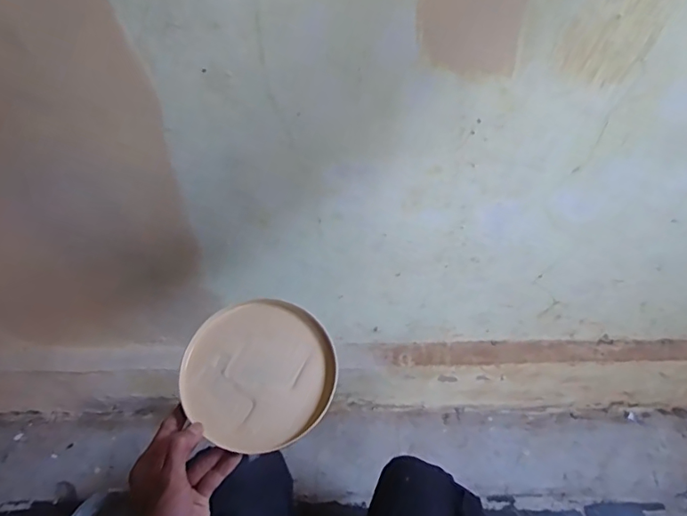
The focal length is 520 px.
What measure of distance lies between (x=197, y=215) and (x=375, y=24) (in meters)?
0.323

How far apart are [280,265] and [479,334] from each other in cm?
37.6

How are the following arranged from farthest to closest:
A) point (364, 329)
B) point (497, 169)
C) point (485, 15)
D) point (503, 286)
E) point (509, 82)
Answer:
point (364, 329)
point (503, 286)
point (497, 169)
point (509, 82)
point (485, 15)

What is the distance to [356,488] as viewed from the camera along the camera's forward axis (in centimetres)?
93.3

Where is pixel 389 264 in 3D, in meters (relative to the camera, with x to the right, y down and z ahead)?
(0.063, 0.009, 0.715)

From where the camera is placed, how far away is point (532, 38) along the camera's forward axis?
1.423ft

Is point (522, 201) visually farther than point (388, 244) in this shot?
No

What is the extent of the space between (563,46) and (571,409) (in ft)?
2.569

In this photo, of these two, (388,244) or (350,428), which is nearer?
(388,244)

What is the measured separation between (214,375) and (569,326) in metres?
0.610

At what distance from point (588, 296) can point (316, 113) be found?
52.5 centimetres

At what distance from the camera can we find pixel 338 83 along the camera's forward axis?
461 millimetres

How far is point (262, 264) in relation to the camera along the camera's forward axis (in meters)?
0.711

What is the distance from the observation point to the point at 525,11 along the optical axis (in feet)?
1.357

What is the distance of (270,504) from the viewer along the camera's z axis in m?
0.717

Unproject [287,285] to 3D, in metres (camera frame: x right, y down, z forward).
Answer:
(-0.081, 0.039, 0.753)

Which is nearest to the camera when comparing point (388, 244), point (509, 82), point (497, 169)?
point (509, 82)

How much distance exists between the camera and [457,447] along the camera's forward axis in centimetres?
97.4

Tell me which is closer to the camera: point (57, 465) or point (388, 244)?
point (388, 244)

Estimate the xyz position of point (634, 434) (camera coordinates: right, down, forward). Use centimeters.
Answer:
(56.4, 34.2, 100.2)

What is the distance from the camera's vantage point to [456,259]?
0.708m

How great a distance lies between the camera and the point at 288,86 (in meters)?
0.470

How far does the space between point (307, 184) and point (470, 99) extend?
0.197m
